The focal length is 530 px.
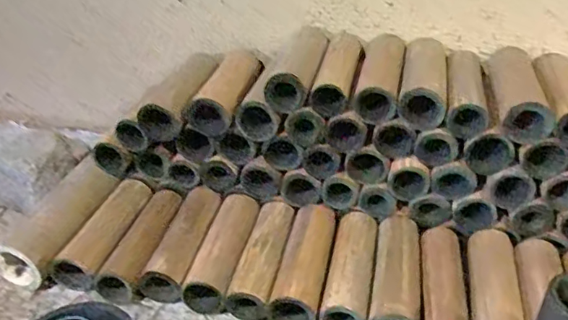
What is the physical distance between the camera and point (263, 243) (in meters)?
0.675

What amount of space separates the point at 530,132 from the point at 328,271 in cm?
29.2

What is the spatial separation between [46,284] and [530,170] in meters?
0.606

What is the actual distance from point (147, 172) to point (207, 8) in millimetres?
297

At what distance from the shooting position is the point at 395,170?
685 mm

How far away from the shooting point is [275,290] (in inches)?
23.78

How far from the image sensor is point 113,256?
67.7 centimetres

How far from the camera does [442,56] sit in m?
0.738

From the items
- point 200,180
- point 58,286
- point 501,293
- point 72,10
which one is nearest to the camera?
point 501,293

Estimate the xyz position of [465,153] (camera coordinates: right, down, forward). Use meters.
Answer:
(0.224, -0.008, 0.648)

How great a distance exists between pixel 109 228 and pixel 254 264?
0.208m

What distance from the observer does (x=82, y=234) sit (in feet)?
2.281

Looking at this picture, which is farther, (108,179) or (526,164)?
(108,179)

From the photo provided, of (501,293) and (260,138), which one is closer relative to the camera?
(501,293)

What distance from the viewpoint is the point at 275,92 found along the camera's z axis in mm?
656

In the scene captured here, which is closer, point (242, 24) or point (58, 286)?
point (58, 286)

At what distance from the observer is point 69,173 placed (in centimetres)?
77.7

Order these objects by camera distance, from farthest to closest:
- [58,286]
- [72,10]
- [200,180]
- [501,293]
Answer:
[72,10], [200,180], [58,286], [501,293]

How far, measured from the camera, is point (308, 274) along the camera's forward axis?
0.623 metres

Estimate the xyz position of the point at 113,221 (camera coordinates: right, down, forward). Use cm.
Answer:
(-22.6, 8.2, 71.9)

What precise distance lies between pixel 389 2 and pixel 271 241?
38.7 cm

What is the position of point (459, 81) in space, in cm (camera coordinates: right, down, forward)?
(22.3, -9.9, 66.9)

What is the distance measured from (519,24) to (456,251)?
1.064 feet
